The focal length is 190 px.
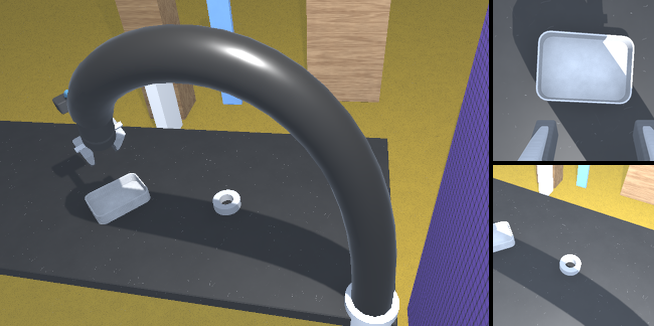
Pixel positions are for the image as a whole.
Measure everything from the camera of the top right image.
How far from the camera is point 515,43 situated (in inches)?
11.08

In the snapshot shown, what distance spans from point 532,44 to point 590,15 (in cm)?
9.7

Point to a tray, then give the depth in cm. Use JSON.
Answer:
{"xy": [585, 67], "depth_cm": 27.7}

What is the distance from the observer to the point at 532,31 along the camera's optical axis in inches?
11.06

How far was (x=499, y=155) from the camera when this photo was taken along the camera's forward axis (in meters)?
0.283

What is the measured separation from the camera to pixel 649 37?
0.278 meters

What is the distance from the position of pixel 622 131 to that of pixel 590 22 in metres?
0.173

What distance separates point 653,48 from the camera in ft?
0.912

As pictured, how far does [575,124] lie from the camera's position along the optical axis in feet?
0.921

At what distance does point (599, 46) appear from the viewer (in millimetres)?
276

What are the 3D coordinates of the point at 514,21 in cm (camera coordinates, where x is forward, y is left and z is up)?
(28.1, 8.6, 8.6)

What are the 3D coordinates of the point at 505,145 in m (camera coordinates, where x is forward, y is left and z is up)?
(0.283, 0.099, -0.096)

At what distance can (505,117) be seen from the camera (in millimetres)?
282
